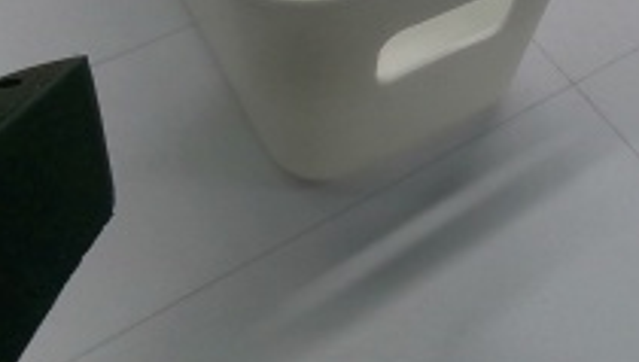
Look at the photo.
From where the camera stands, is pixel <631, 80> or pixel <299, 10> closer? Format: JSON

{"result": "pixel <299, 10>"}

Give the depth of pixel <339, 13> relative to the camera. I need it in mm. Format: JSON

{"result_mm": 131}

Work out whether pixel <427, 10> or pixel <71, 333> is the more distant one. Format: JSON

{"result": "pixel <71, 333>"}

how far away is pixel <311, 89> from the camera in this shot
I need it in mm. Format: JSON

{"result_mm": 158}

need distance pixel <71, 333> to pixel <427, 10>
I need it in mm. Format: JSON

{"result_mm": 133}

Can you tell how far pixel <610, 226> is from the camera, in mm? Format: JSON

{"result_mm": 201}

